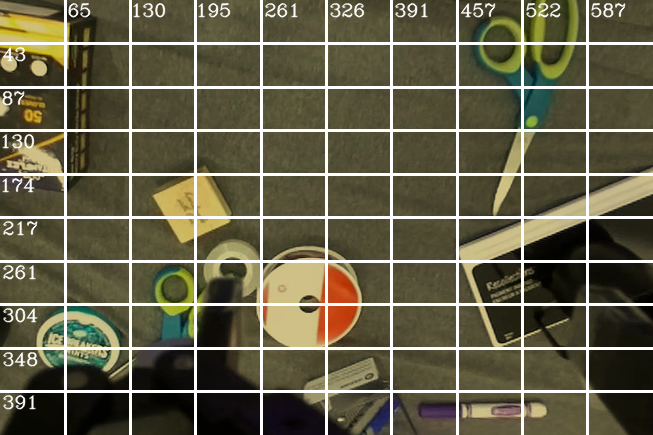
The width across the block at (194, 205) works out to 5.5 cm.
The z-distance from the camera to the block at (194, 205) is 53.0 cm.
